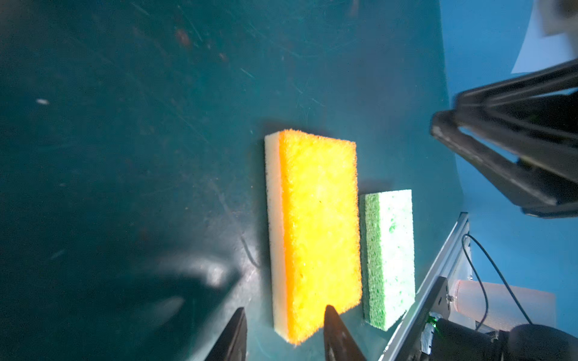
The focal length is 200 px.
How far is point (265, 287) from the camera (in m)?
0.124
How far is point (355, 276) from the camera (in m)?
0.146
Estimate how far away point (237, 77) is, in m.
0.111
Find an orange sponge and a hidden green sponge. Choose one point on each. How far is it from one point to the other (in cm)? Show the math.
Orange sponge: pixel (310, 163), depth ≈ 11.9 cm
Hidden green sponge: pixel (388, 271), depth ≈ 18.1 cm
Difference across the image ≈ 11.1 cm
Depth difference = 18.1 − 11.9 = 6.2 cm
Straight-line distance = √(difference across the image² + depth difference²) = √(11.1² + 6.2²) = 12.7 cm
